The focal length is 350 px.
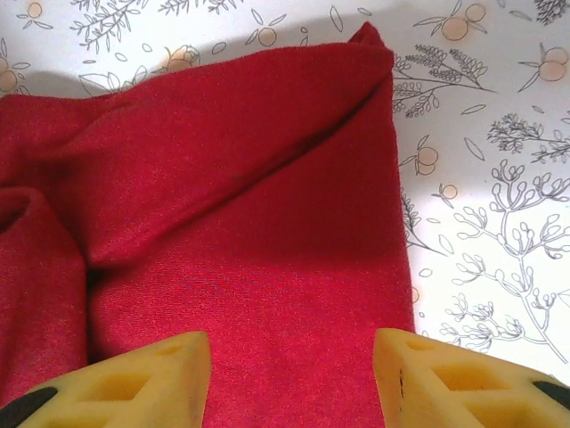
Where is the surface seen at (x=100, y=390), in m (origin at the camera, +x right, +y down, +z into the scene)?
(-0.037, 0.034, 0.067)

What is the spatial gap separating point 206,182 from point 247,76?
0.047 metres

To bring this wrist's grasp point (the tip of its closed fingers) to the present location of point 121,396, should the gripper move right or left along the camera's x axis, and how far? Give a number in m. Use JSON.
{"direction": "left", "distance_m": 0.036}

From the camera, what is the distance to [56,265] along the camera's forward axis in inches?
5.31

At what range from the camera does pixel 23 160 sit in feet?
0.521

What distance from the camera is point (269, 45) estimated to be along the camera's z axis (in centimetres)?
17.4

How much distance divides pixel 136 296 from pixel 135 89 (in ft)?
0.304

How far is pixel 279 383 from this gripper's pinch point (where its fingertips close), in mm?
78

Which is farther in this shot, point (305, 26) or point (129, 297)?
point (305, 26)

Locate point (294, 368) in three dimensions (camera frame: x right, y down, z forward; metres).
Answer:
(0.003, 0.070, 0.157)

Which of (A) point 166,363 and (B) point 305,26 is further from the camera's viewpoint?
(B) point 305,26

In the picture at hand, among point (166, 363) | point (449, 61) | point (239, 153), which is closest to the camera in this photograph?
point (166, 363)

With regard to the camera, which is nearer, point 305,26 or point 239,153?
point 239,153

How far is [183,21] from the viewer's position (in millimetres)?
179

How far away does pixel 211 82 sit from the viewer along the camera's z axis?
145mm

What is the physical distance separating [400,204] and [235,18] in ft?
0.406

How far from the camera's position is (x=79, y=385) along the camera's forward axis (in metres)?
0.064

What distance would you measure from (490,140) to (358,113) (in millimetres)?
68

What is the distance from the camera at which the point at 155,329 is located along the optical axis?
5.87 inches

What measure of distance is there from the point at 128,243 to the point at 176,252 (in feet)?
0.068

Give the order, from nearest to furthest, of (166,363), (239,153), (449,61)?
1. (166,363)
2. (239,153)
3. (449,61)

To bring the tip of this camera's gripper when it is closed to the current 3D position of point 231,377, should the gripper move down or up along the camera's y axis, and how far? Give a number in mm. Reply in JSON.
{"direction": "down", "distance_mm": 38}

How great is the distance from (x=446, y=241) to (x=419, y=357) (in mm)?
111

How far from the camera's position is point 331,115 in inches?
5.74

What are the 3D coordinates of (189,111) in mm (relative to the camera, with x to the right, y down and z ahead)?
(-41, -42, 145)

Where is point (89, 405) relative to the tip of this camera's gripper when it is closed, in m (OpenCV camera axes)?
(-0.035, -0.003, -0.034)

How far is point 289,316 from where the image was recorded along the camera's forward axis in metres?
0.151
